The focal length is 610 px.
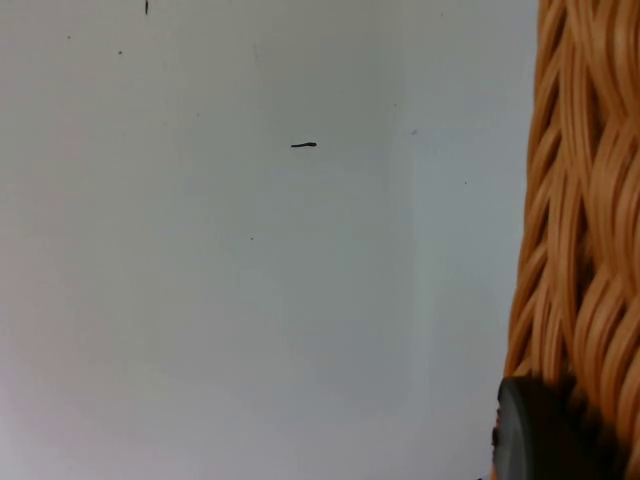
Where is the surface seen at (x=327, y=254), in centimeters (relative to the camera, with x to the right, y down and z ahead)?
(0.2, 0.2, 33.9)

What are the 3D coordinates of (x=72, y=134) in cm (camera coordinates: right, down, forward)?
(-11.3, -5.3, 27.8)

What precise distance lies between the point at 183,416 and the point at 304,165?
146 millimetres

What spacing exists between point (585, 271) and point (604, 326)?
0.39 inches

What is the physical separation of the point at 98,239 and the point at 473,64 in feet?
0.742

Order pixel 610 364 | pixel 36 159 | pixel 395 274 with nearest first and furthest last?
pixel 610 364
pixel 36 159
pixel 395 274

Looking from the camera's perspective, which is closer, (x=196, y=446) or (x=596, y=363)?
(x=596, y=363)

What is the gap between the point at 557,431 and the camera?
0.324 feet

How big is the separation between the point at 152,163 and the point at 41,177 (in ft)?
0.159

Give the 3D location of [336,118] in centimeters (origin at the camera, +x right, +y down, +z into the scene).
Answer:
(0.7, -7.1, 32.7)

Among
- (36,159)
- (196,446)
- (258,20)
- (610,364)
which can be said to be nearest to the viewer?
(610,364)

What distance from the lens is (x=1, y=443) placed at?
290 millimetres

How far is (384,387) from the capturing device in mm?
370

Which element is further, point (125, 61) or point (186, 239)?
point (186, 239)

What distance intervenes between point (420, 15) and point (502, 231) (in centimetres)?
13.9

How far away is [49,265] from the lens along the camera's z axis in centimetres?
28.4

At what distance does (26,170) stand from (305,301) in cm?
15.2

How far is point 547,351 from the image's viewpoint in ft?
0.352

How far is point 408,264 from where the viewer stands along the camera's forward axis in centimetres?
36.1

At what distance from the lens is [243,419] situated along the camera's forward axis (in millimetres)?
336

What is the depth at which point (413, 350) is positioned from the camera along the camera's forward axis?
373mm

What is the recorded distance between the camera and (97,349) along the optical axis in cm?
29.9

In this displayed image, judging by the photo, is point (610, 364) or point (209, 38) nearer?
point (610, 364)
